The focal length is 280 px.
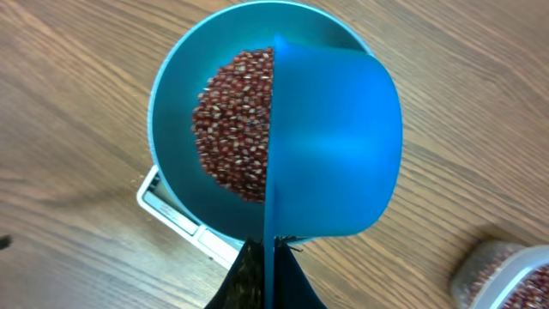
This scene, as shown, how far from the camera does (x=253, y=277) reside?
0.066 m

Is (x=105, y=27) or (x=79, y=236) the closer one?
(x=105, y=27)

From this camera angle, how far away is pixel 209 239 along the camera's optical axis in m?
0.289

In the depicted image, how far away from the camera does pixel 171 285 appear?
313mm

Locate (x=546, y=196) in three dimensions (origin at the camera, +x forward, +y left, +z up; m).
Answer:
(0.284, -0.282, -0.045)

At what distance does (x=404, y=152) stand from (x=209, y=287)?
0.844 ft

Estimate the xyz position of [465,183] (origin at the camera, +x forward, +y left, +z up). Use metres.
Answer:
(0.287, -0.201, -0.031)

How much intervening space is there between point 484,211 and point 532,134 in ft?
0.298

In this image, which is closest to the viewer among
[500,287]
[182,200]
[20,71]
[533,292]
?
[182,200]

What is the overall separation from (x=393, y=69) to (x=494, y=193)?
16.6cm

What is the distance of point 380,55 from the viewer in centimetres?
28.0

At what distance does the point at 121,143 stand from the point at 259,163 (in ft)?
0.544

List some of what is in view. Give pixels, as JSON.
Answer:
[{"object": "blue scoop", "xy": [334, 146]}]

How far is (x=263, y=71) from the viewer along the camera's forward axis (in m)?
0.233

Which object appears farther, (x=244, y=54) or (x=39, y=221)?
(x=39, y=221)

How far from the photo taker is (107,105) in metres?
0.298

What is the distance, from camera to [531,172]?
0.283 m

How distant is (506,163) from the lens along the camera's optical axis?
283mm
